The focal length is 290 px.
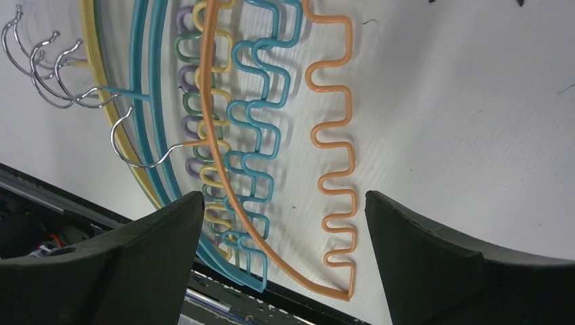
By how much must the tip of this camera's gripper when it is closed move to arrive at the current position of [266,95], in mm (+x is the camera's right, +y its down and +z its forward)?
(-14, -73, 94)

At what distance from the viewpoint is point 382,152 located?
245mm

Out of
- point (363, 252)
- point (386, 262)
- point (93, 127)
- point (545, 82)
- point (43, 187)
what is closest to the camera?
point (386, 262)

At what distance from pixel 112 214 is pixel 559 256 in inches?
19.31

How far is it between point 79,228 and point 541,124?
54.0 cm

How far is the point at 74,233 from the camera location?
1.408 ft

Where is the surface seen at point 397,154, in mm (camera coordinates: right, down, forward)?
(92, -8, 242)

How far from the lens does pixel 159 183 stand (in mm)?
278

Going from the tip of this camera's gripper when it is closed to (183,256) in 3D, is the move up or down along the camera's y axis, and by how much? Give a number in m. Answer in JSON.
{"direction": "down", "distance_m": 0.022}

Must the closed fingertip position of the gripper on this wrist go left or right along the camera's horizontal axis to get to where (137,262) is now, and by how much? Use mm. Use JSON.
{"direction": "left", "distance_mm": 41}

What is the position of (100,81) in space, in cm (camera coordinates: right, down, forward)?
(-16.4, -7.2, 25.7)

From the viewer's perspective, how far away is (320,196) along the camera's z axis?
0.932ft

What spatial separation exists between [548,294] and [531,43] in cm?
20.0

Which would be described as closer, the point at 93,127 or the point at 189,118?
the point at 189,118

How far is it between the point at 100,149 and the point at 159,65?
0.174 m

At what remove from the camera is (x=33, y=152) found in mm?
376

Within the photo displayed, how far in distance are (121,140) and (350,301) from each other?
30.6cm

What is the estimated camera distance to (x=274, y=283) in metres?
0.370

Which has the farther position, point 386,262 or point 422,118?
point 422,118

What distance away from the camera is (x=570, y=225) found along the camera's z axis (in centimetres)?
23.1

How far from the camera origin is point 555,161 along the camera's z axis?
8.33 inches

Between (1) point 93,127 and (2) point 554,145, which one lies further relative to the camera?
(1) point 93,127

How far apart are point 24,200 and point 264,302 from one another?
0.385 metres

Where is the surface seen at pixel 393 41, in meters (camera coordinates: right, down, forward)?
(0.075, -0.085, 0.204)

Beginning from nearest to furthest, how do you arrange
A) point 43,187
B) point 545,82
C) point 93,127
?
point 545,82 < point 93,127 < point 43,187

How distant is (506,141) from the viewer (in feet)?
0.704

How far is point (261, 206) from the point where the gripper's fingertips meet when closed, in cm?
16.6
